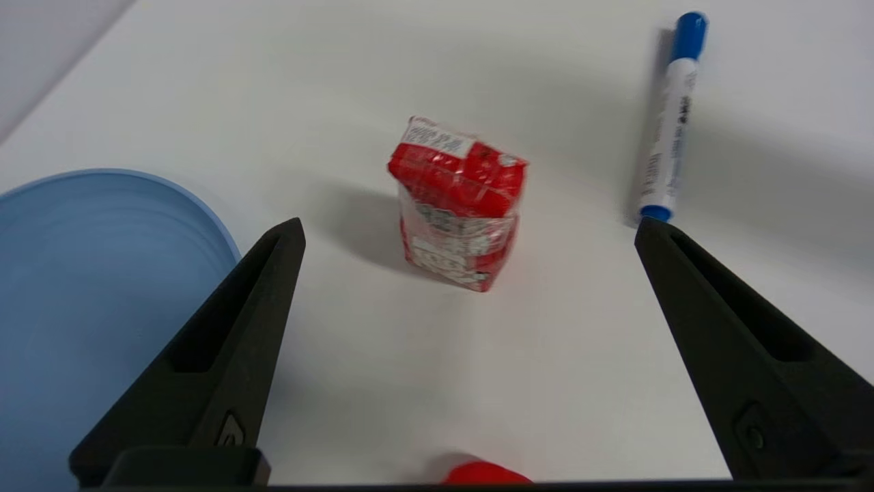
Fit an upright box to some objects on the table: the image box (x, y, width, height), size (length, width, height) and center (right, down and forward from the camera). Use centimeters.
- red and white package: [389, 116, 138, 176]; [4.8, 3.4, 8.7]; [1.0, -0.8, 19.4] cm

